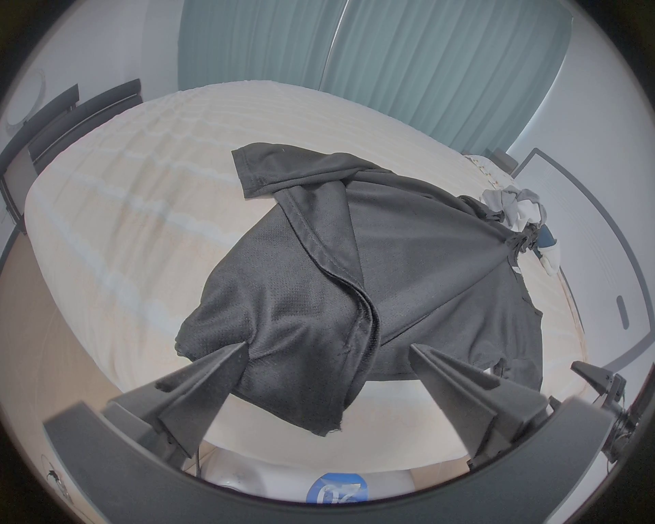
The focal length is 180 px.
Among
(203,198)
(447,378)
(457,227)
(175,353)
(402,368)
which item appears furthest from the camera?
(457,227)

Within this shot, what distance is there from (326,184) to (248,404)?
0.208 meters

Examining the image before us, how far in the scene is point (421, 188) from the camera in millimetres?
235

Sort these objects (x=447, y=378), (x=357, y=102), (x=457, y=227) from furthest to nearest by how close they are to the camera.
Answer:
(x=357, y=102), (x=457, y=227), (x=447, y=378)

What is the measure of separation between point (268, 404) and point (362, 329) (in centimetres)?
7.4

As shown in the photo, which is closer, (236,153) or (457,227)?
(236,153)

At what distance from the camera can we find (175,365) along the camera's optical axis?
7.5 cm

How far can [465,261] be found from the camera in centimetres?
19.5

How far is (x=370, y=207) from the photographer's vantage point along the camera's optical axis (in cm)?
19.5

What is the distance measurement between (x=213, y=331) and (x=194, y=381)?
0.041m

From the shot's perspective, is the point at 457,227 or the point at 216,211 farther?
the point at 457,227

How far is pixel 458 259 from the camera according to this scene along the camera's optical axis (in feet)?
0.632

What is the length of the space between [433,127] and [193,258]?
1779mm

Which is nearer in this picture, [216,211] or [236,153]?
[216,211]

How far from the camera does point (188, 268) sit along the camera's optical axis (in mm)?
108

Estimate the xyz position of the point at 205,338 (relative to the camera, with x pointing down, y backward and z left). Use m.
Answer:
(0.044, -0.084, 0.069)

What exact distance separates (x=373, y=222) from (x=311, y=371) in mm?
149

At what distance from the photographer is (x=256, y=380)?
82 mm

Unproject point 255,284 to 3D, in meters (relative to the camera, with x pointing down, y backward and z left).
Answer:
(0.015, -0.112, 0.047)

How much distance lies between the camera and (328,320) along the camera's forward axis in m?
0.112

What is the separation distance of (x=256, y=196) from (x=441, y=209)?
26.3cm

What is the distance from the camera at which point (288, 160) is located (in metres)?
0.196

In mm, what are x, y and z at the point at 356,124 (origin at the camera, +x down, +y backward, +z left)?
(-416, -449, -90)
